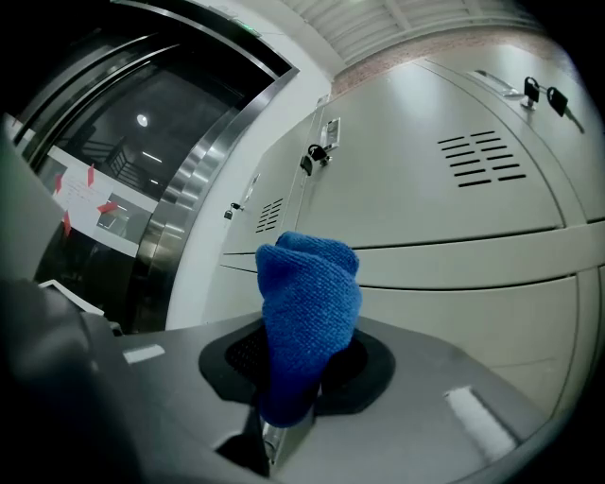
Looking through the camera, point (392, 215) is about 10.7 cm away.
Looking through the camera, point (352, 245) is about 12.4 cm away.
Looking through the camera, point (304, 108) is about 83.4 cm away.
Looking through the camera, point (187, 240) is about 36.0 cm away.
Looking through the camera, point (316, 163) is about 22.0 cm away.
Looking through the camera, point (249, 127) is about 53.6 cm away.
